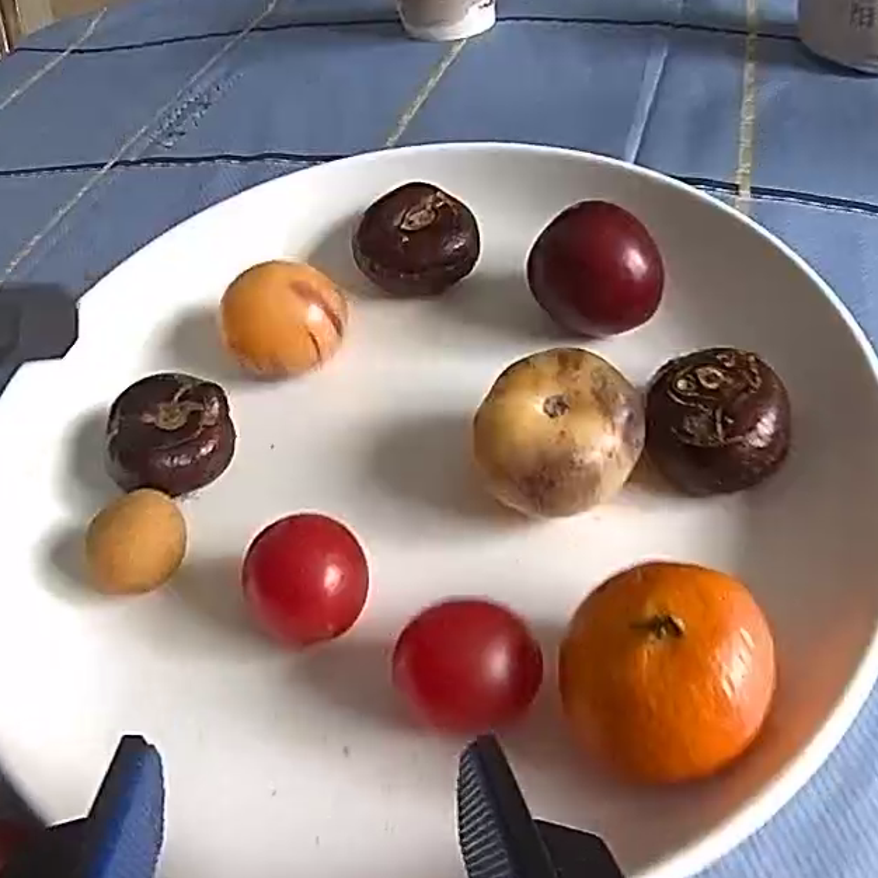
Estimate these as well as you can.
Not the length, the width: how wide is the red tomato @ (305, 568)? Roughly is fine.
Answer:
Around 1 inch.
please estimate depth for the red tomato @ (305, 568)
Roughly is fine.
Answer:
Around 8 inches.
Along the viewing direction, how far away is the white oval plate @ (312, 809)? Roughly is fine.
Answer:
Around 7 inches.
